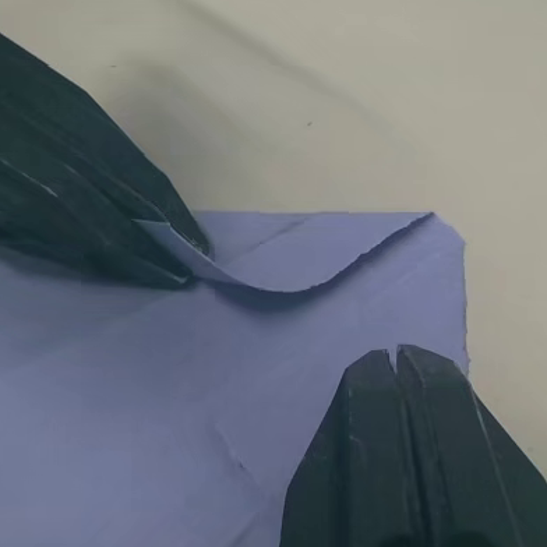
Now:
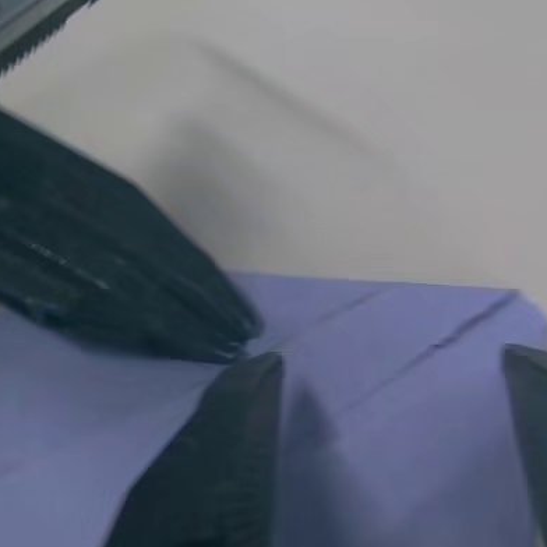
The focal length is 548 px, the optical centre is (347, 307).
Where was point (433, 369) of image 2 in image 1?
[360, 281]
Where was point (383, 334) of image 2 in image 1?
[315, 252]
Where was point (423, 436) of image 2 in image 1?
[351, 337]
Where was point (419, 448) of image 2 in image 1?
[347, 348]
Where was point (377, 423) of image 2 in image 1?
[309, 327]
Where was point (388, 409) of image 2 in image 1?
[319, 315]
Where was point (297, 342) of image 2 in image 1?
[234, 256]
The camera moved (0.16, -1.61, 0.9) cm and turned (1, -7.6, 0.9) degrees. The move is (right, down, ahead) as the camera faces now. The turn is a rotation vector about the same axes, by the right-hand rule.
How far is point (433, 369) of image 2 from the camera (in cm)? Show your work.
Same point in image 1: (360, 281)
Lens distortion: small
With the camera's turn undone = (360, 281) rotated by (-1, 7.6, -0.9) degrees = (433, 290)
Shift in y = 290 - 369 = -79 px
Pixels from centre = 290 - 307 = -17 px
Depth = (focal length · move down - pixels from centre · move ahead) / shift = (548 · (-1.61) - (-17) · 0.9) / (-79) = (-882.28 - (-15.3)) / (-79) = -866.98 / (-79) = 11.0 cm
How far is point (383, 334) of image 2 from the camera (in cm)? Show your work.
Same point in image 1: (315, 252)
Lens distortion: small
With the camera's turn undone = (315, 252) rotated by (-1, 7.6, -0.9) degrees = (387, 262)
Shift in y = 262 - 334 = -72 px
Pixels from centre = 262 - 307 = -45 px
Depth = (focal length · move down - pixels from centre · move ahead) / shift = (548 · (-1.61) - (-45) · 0.9) / (-72) = (-882.28 - (-40.5)) / (-72) = -841.78 / (-72) = 11.7 cm
